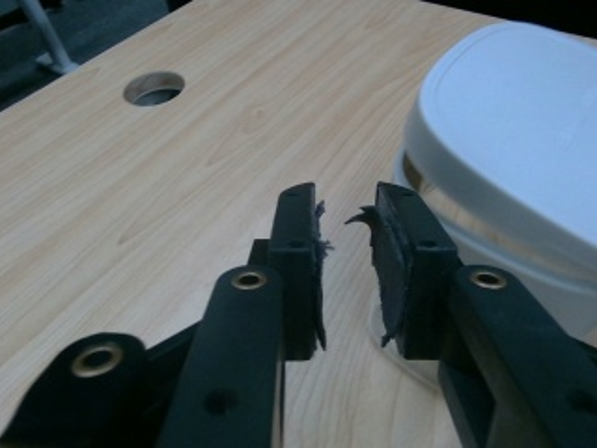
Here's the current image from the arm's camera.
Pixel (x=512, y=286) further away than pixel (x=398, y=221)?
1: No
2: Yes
1
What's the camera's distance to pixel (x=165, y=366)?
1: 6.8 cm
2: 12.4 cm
1
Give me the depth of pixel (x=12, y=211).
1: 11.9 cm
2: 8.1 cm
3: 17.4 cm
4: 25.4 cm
4
